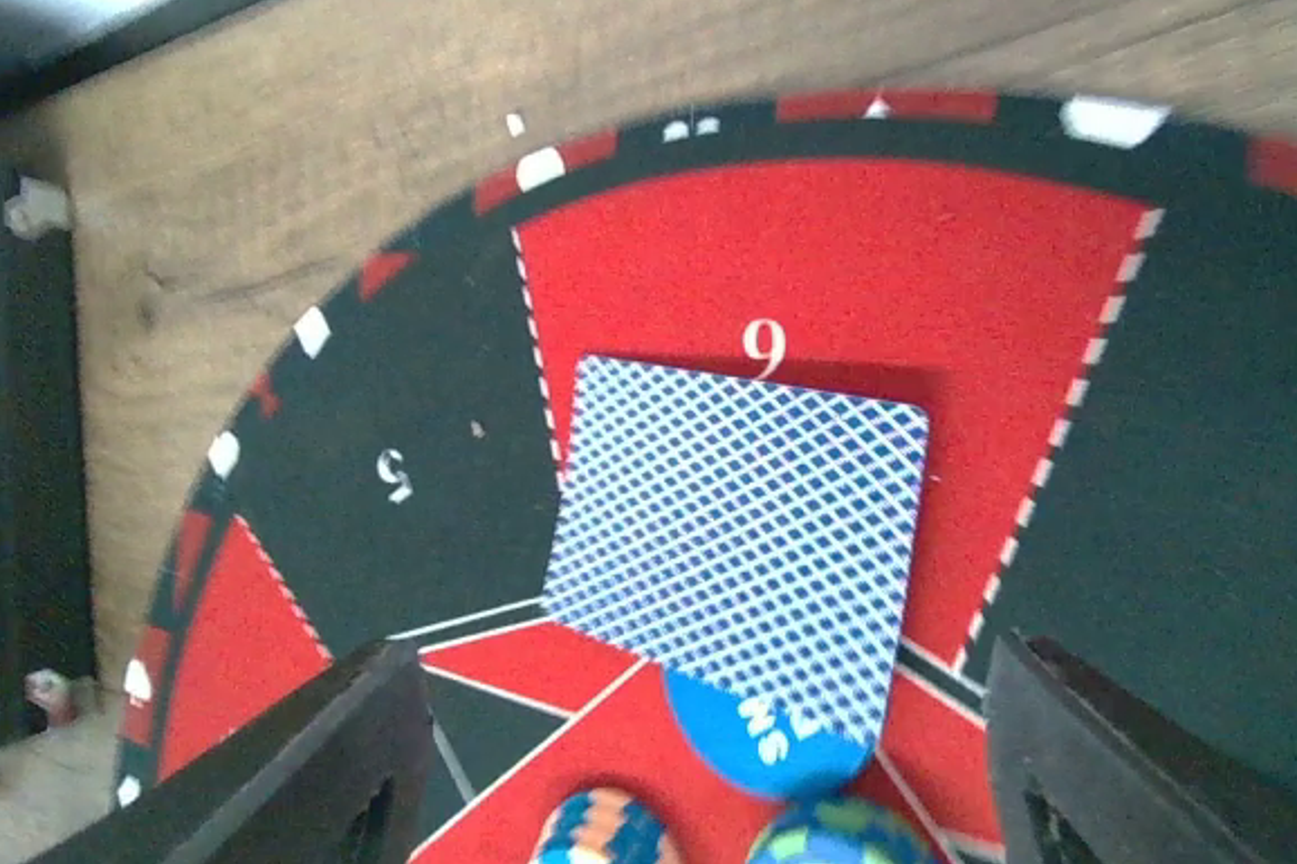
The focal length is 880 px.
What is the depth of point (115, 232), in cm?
32.1
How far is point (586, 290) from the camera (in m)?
0.20
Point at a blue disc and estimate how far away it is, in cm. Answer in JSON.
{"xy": [777, 757], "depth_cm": 17.4}
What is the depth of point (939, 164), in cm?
16.3
